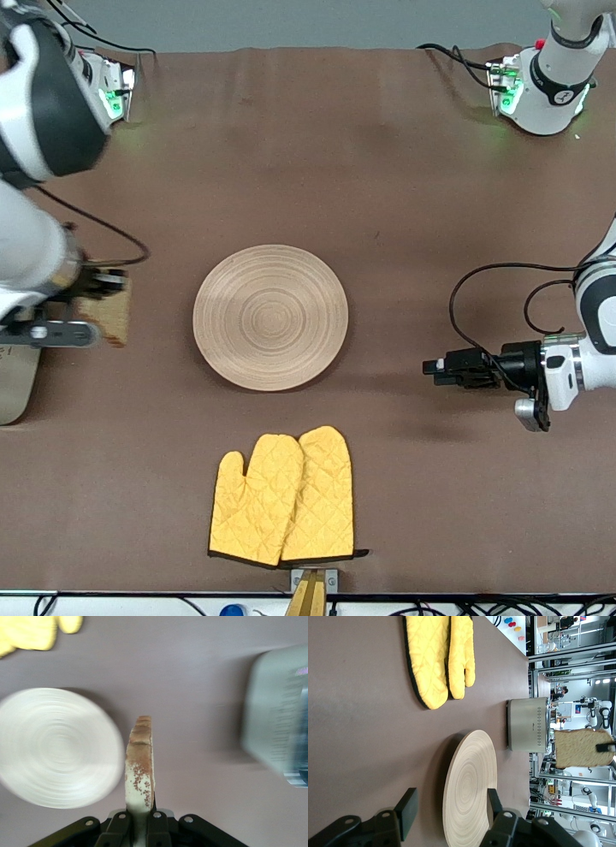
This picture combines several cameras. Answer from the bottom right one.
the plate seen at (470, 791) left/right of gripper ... right
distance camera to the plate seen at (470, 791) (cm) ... 49.2
